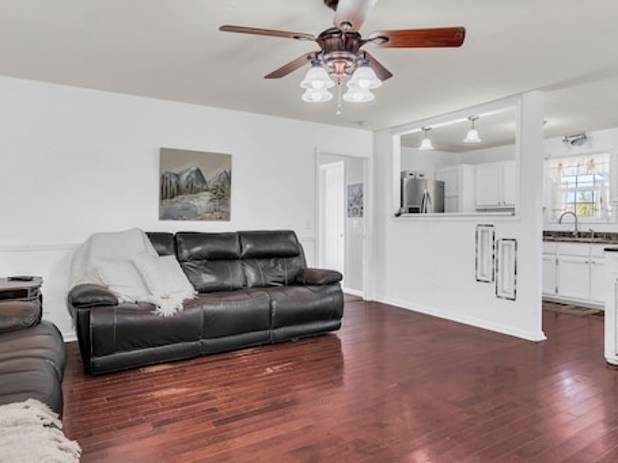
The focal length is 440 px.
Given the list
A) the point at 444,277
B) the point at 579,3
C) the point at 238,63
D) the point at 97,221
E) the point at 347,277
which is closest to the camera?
the point at 579,3

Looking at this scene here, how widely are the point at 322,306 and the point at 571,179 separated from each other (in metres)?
4.47

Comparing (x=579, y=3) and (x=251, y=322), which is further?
(x=251, y=322)

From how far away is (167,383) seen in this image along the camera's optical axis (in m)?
3.15

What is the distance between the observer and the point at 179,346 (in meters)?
3.58

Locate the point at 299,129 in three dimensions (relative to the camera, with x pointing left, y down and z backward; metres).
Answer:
(0.12, -1.28, -5.51)

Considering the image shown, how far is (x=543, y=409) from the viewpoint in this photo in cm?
271

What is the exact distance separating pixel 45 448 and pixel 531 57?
369cm

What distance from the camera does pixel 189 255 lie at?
4.36 metres

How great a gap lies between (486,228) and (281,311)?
2.36 m

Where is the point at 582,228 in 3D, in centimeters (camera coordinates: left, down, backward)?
(-384, -4, -621)

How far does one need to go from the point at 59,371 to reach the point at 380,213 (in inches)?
179

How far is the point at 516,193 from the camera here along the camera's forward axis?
14.3ft

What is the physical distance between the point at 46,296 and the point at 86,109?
179cm

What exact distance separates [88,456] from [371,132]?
506cm

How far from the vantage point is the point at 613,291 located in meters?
3.52

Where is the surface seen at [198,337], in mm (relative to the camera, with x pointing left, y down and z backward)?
(897, 861, -3654)

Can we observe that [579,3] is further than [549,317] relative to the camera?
No

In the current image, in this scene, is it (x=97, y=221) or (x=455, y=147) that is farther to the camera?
(x=455, y=147)

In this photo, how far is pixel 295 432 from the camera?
243 centimetres

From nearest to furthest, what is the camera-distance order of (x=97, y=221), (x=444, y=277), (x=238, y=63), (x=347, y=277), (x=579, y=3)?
(x=579, y=3) → (x=238, y=63) → (x=97, y=221) → (x=444, y=277) → (x=347, y=277)

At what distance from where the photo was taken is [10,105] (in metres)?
3.90

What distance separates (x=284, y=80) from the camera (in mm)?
3872
